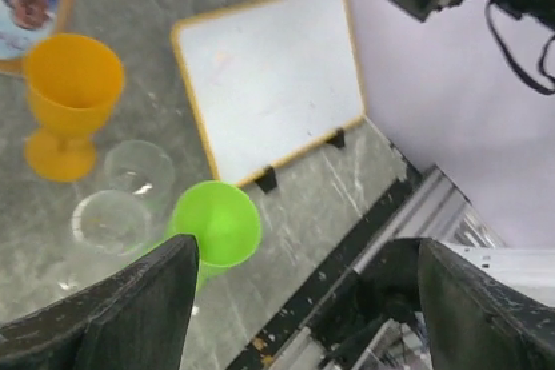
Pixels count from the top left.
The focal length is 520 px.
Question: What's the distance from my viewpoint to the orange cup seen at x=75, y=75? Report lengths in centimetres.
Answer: 52.1 cm from the camera.

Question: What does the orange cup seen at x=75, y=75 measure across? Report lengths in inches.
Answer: Maybe 2.9 in.

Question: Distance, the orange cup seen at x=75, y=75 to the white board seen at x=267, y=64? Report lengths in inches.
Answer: Estimated: 9.6 in.

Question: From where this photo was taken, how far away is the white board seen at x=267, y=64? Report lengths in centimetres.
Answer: 67.8 cm, roughly.

